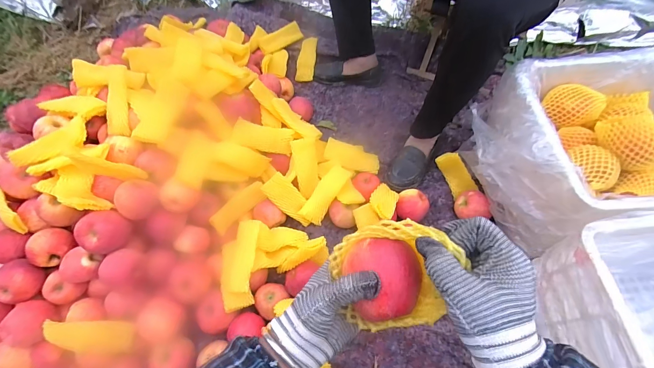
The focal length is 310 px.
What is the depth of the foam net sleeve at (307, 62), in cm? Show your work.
Endpoints: (309, 37), (303, 82)
Real size: about 15.5 cm
Size in the image = sqrt((309 - 303)^2 + (82 - 37)^2) = 45 px
Depth = focal length * real size / size in the image = 310 * 15.5 / 45 = 106.8 cm
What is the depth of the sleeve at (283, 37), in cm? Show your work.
Endpoints: (260, 48), (300, 29)
Real size: about 15.2 cm
Size in the image = sqrt((300 - 260)^2 + (48 - 29)^2) = 44 px
Depth = focal length * real size / size in the image = 310 * 15.2 / 44 = 107.1 cm
